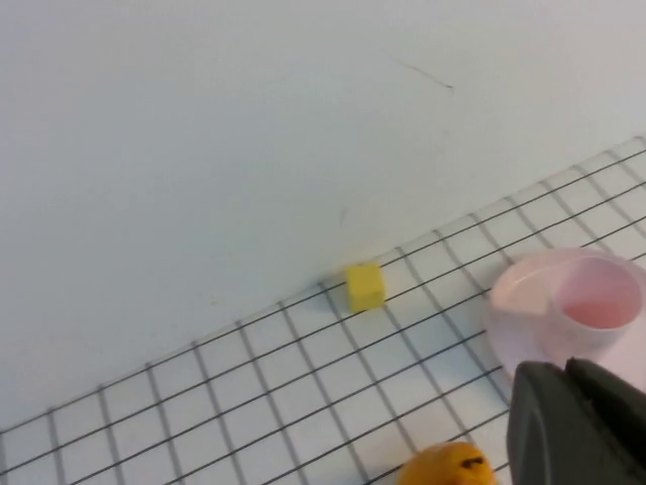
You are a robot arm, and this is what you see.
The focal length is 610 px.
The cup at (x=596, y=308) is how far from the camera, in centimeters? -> 61.9 cm.
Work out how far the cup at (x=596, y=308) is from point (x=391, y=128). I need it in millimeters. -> Roughly 277 mm in a straight line.
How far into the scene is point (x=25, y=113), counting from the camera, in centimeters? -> Estimated at 38.4 cm.
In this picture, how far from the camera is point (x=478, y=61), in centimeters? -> That's 54.1 cm.
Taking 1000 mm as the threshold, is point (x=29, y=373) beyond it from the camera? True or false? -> false
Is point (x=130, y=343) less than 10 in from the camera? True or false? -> false
